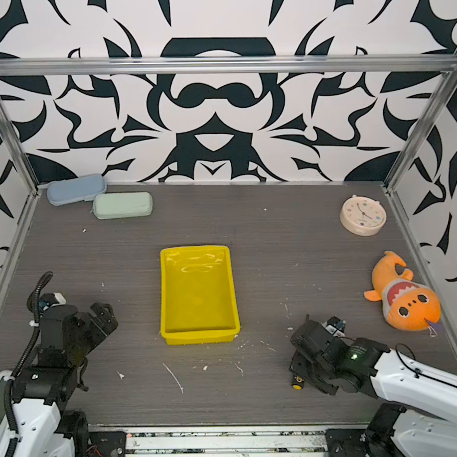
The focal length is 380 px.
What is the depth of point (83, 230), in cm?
111.4
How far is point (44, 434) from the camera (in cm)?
54.3
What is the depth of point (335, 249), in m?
1.054
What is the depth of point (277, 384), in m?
0.847
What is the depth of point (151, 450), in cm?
76.9
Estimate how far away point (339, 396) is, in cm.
82.4
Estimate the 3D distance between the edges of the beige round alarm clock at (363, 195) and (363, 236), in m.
0.140
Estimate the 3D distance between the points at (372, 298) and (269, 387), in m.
0.360
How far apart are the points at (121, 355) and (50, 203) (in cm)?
54.1
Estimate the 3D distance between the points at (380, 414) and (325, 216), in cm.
59.1
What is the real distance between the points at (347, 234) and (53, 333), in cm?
85.4
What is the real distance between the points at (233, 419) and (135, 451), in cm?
20.9
